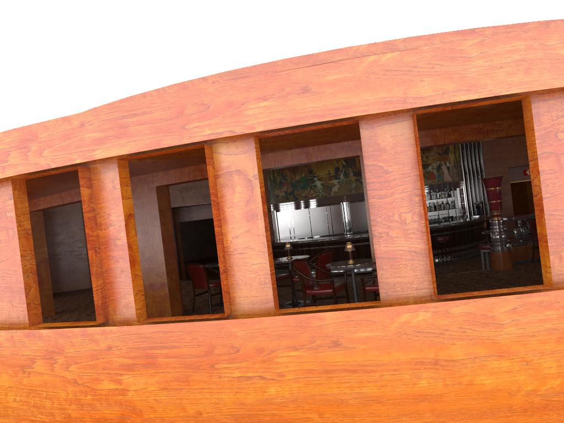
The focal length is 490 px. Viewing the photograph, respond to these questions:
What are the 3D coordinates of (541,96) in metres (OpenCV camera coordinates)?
(2.00, -0.94, 3.76)

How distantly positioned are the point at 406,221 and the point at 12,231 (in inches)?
153

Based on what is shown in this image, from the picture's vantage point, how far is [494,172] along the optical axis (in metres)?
15.5

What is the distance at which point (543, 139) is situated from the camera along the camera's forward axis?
3.76m

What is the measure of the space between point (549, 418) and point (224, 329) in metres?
2.52

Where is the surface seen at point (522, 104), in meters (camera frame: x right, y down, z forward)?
(1.85, -0.88, 3.75)

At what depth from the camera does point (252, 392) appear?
12.9ft

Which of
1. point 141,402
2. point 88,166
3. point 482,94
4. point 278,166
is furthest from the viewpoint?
point 278,166

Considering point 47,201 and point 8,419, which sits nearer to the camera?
point 8,419

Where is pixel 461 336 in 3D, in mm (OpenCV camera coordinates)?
(1338, 882, 3633)

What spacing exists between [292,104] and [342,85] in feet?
1.34

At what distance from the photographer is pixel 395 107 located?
3.66 metres

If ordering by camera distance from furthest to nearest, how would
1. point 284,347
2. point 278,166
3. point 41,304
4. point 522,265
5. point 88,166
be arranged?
point 41,304
point 522,265
point 278,166
point 88,166
point 284,347

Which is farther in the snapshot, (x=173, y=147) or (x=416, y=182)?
(x=173, y=147)

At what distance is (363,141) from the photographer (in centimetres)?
391

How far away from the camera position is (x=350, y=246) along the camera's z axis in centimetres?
592

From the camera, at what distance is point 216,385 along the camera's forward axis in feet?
13.1

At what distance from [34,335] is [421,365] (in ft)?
11.5

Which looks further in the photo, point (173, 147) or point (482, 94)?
point (173, 147)

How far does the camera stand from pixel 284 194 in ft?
51.9

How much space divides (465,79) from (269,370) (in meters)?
2.68

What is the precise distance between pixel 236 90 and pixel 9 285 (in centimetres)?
320

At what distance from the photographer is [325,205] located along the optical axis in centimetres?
1599
